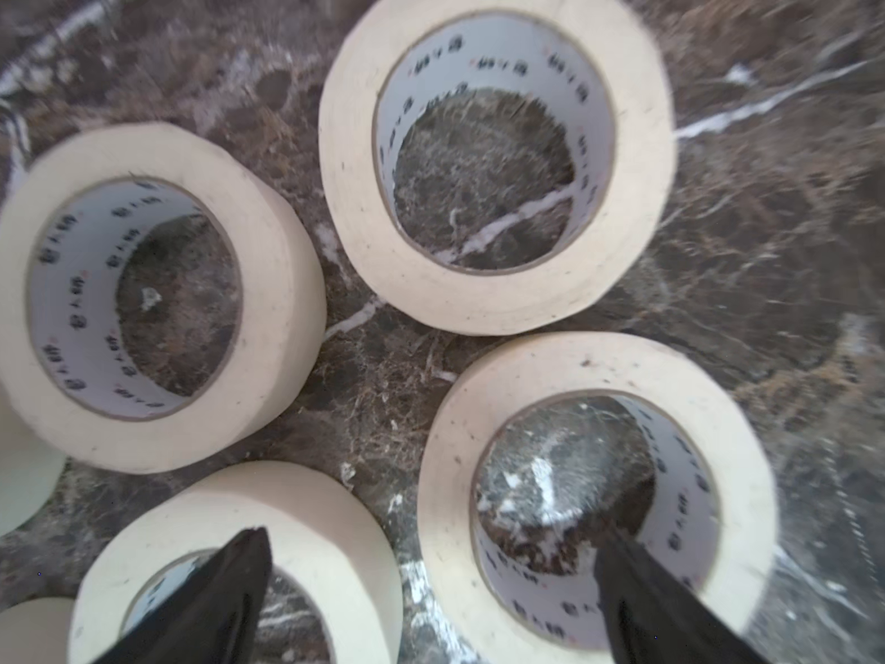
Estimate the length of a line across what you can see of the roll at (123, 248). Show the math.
True size ~ 11.1 cm
Opposite edges: (68, 141), (224, 446)
Size in pixels = sqrt((224 - 68)**2 + (446 - 141)**2) = 343 px
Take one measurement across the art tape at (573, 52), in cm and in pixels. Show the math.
True size ~ 11.4 cm
Opposite edges: (322, 167), (674, 167)
Size in pixels = 674 - 322 = 352 px
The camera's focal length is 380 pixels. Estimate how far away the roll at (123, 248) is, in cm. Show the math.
Depth = focal length * true size / size in pixels = 380 * 11.1 / 343 = 12.3 cm
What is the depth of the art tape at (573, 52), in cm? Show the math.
Depth = focal length * true size / size in pixels = 380 * 11.4 / 352 = 12.3 cm
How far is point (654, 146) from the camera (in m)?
0.121
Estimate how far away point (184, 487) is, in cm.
16.6
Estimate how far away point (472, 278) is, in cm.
12.4
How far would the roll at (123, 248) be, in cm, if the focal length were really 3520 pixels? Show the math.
Depth = focal length * true size / size in pixels = 3520 * 11.1 / 343 = 113.9 cm
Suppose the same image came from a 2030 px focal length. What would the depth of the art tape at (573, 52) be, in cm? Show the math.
Depth = focal length * true size / size in pixels = 2030 * 11.4 / 352 = 65.7 cm
